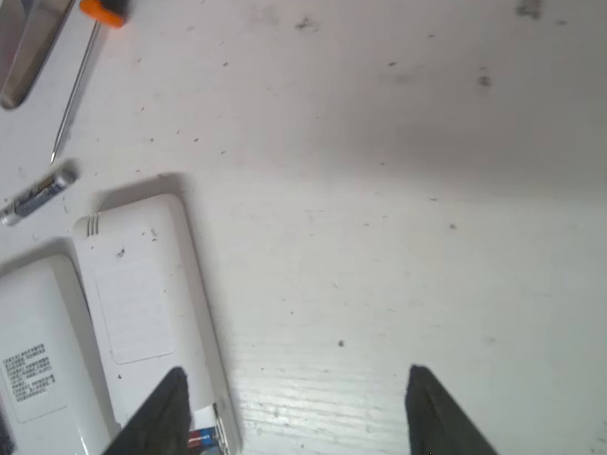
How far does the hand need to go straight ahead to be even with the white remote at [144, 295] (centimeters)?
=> 7.0
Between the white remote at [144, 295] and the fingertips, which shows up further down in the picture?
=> the fingertips
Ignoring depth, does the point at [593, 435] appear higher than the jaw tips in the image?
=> no
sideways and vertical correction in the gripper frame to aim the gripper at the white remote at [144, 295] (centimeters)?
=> left 7.1; down 3.8
